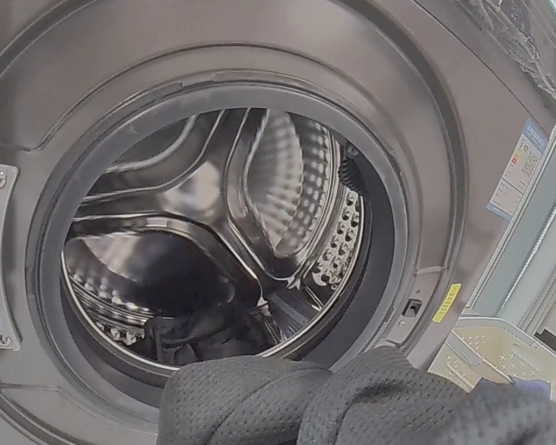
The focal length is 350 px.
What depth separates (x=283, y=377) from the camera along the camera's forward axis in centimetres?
10.8

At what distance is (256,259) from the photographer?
0.61 meters

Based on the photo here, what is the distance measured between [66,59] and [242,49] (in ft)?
0.33

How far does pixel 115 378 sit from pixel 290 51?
296 mm

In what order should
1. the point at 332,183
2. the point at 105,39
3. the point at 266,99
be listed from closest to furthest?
1. the point at 105,39
2. the point at 266,99
3. the point at 332,183

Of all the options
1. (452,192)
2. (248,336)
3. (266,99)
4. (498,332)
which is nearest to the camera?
(266,99)

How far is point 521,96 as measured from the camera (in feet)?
0.95

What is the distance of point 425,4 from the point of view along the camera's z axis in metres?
0.23

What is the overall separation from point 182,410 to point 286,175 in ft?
1.66

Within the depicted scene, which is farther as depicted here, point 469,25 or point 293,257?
point 293,257

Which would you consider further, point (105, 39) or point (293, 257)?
point (293, 257)

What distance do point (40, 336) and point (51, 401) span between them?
7.7 centimetres

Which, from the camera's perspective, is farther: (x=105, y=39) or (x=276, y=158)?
(x=276, y=158)

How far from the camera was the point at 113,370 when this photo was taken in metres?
0.29

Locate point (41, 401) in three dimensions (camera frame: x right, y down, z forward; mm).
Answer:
(-209, 139, 246)

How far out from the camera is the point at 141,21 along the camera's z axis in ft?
0.61

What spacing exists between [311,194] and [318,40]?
0.40 meters

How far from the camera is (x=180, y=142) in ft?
1.59

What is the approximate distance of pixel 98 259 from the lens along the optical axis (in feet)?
1.72

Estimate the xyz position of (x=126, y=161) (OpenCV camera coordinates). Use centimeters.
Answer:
(-20.8, -8.7, 47.6)

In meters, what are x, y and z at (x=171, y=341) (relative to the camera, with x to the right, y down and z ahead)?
(-0.140, 0.148, 0.427)

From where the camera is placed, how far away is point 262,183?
1.873ft

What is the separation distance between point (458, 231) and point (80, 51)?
1.162 feet
